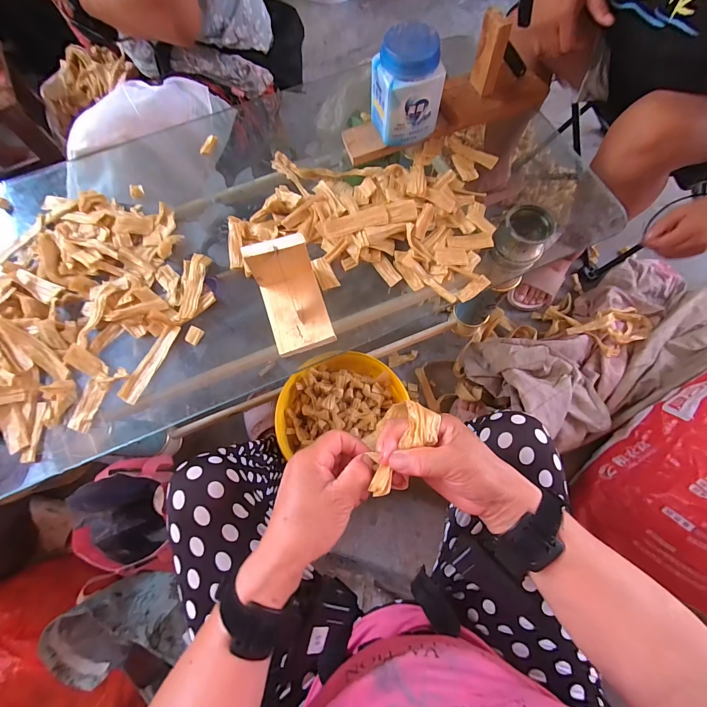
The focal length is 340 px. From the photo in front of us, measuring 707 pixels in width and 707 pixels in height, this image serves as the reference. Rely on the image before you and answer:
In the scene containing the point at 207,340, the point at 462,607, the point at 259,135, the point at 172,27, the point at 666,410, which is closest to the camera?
the point at 462,607

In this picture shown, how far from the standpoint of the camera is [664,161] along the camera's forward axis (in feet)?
1.826

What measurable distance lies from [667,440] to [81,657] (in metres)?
1.106

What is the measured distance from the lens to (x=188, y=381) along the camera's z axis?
45.2 centimetres

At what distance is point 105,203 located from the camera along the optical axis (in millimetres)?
526

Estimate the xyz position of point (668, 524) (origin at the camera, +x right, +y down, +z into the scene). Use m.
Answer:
(0.568, 0.309, 0.621)

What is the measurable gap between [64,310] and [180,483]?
29.6 centimetres

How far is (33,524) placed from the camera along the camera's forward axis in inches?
27.85

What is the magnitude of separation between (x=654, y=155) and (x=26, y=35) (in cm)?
166.0

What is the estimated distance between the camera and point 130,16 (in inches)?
22.77

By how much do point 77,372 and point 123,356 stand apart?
5.4 centimetres

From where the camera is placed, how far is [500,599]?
1.208 ft

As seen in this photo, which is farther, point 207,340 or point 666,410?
point 666,410

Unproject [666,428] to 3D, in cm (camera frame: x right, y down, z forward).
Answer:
(62.8, 15.1, 69.2)

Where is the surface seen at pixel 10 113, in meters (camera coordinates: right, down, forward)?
(-0.687, -0.481, 0.689)

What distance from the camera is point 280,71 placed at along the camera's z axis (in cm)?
78.2

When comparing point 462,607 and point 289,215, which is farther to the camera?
point 289,215

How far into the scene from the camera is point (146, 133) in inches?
24.03

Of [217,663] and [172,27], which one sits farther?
[172,27]

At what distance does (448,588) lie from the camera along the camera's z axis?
1.330 ft

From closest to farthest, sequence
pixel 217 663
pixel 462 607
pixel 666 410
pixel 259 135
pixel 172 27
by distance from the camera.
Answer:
1. pixel 217 663
2. pixel 462 607
3. pixel 172 27
4. pixel 666 410
5. pixel 259 135

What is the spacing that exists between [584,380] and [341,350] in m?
0.611

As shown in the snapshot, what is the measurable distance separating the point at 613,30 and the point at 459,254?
0.473 metres
